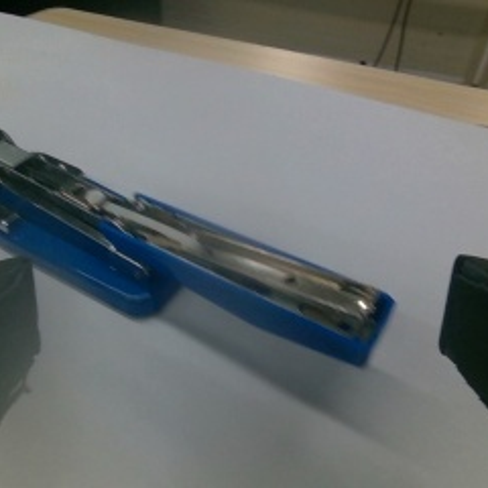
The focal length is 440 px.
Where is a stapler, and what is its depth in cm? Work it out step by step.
Location: (165, 253)
Endpoints: (142, 316), (186, 213)
Span in pixels = √((186 - 142)² + (316 - 213)²) = 112 px
True span ≈ 4.6 cm
Distance = focal length · true span / span in pixels = 440 · 4.6 / 112 = 18.1 cm
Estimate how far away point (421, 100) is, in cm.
34.4
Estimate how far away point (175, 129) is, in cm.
29.4
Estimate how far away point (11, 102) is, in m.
0.341
